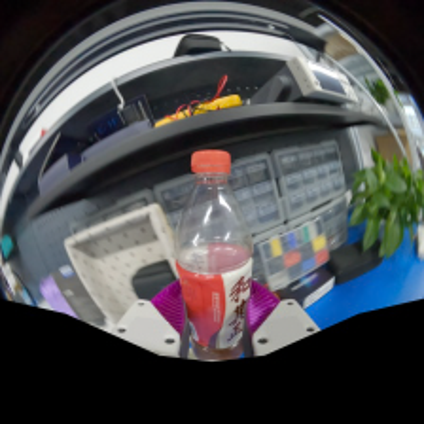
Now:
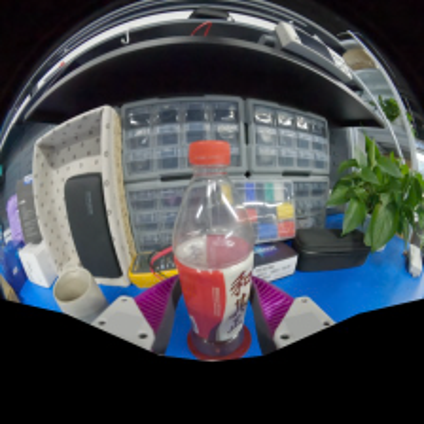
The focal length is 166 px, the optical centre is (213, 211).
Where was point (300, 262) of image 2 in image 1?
[336, 280]
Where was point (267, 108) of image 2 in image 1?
[290, 155]
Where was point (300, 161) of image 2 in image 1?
[322, 194]
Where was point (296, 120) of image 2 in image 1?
[314, 155]
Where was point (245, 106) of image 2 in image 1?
[272, 161]
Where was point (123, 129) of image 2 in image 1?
[167, 214]
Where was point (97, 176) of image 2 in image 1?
[168, 273]
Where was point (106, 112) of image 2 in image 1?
[155, 215]
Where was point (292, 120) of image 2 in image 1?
[311, 157]
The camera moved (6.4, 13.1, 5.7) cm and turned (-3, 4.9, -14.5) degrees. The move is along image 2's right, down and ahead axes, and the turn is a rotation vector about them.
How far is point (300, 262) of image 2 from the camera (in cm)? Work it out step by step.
Match in image 1: (336, 280)
Lens distortion: too large to triangulate
Depth ~ 28.7 cm
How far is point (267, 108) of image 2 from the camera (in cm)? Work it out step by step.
Match in image 1: (290, 155)
Lens distortion: too large to triangulate
Depth ~ 31.5 cm
